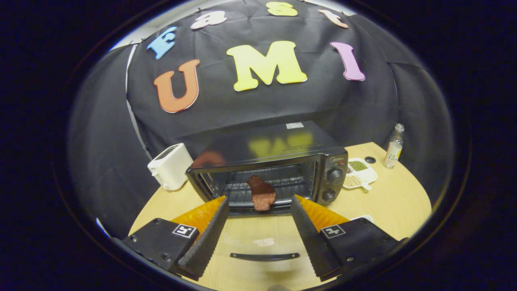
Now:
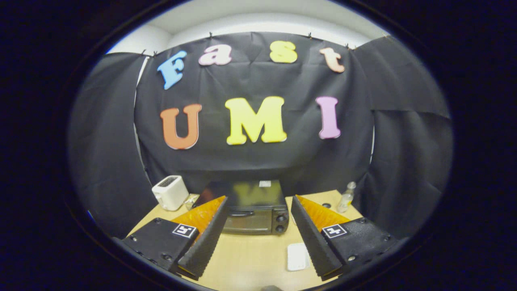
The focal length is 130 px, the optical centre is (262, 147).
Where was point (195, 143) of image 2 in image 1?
[196, 98]
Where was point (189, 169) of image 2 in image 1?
[192, 133]
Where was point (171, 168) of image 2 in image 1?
[171, 136]
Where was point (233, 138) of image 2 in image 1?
[241, 83]
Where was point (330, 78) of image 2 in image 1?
[338, 29]
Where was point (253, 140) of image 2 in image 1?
[267, 82]
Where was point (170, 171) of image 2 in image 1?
[170, 141]
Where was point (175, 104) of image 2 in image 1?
[169, 68]
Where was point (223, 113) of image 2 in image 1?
[226, 61]
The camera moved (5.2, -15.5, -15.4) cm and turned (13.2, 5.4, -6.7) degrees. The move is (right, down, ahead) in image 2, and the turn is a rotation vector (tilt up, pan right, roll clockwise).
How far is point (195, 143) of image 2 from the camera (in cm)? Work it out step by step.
Match in image 1: (196, 98)
Lens distortion: too large to triangulate
Estimated depth ≈ 71.4 cm
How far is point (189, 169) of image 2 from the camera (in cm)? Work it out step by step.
Match in image 1: (192, 133)
Lens distortion: too large to triangulate
Estimated depth ≈ 72.5 cm
